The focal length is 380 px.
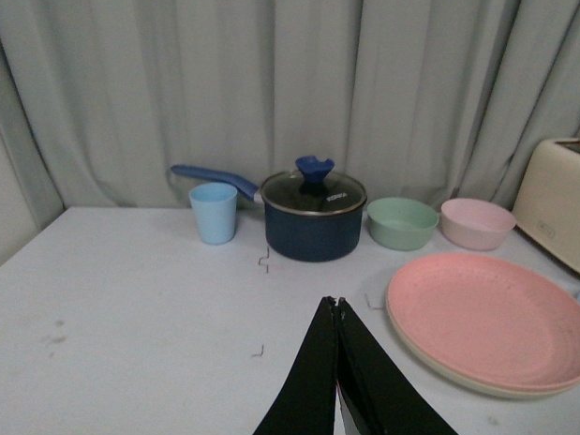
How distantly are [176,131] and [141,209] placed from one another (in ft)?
0.604

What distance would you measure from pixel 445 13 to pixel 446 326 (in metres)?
0.444

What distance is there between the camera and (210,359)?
1.362 feet

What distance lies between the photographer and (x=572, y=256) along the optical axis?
55.9cm

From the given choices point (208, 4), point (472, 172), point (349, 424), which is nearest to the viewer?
point (349, 424)

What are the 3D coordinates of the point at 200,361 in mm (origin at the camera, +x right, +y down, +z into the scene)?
(-100, 160, 413)

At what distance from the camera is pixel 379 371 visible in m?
0.071

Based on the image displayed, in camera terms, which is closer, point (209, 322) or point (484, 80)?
point (209, 322)

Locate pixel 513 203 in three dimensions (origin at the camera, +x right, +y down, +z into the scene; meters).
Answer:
(0.426, -0.026, 0.707)

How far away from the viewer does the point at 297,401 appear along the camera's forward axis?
0.064 meters

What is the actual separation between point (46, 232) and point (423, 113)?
2.216ft

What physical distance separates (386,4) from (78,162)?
0.558m

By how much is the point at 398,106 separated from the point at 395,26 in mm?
118

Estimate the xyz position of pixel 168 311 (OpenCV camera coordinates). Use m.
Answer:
(-0.158, 0.122, 0.484)

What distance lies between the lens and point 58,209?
2.298ft

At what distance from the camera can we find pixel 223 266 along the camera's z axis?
56.7 cm

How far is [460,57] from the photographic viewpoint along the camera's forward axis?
578mm

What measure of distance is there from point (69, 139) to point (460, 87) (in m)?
0.648

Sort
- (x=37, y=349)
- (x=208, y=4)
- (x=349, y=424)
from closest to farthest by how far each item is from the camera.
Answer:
(x=349, y=424)
(x=37, y=349)
(x=208, y=4)

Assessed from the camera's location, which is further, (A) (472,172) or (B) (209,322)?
(A) (472,172)

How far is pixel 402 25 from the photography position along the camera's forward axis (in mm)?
537

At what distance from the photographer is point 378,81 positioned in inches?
22.75

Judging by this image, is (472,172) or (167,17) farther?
(472,172)
